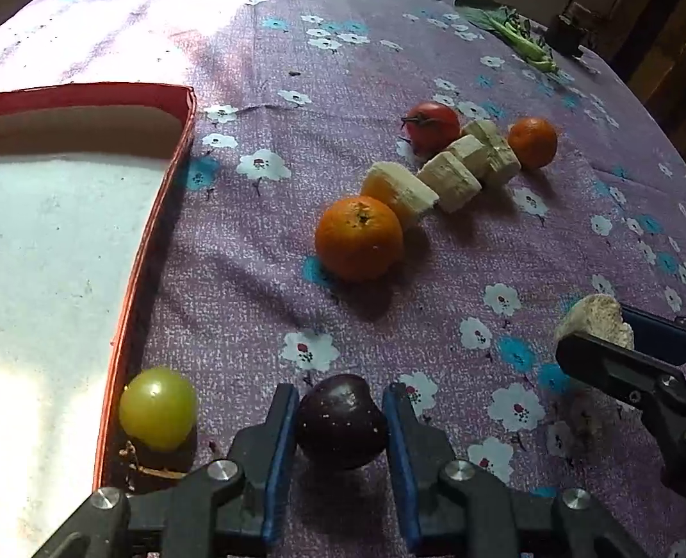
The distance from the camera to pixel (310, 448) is 4.2 inches.
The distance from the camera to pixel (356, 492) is 4.8 inches.
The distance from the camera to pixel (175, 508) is 2.4 inches.
